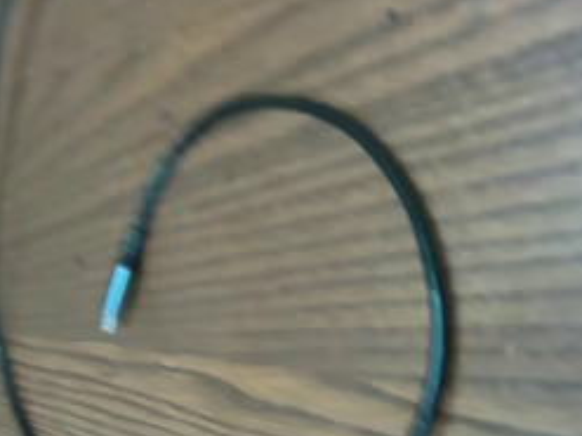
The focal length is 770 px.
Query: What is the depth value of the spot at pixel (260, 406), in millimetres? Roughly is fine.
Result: 260 mm
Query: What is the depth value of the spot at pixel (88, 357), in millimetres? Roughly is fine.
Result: 323 mm
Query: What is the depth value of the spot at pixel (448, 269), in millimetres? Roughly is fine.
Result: 217 mm
